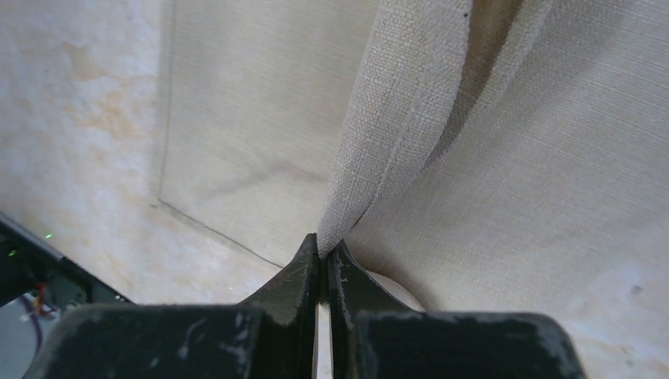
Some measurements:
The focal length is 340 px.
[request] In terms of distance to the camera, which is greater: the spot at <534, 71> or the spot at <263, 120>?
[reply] the spot at <263, 120>
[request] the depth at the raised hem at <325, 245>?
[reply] 12 centimeters
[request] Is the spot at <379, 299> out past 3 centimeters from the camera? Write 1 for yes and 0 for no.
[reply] 1
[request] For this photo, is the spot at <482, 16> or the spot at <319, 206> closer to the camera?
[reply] the spot at <482, 16>
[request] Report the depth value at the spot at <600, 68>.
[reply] 16 centimeters
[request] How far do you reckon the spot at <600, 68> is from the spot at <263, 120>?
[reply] 18 centimeters
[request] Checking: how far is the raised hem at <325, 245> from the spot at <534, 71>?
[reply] 13 centimeters
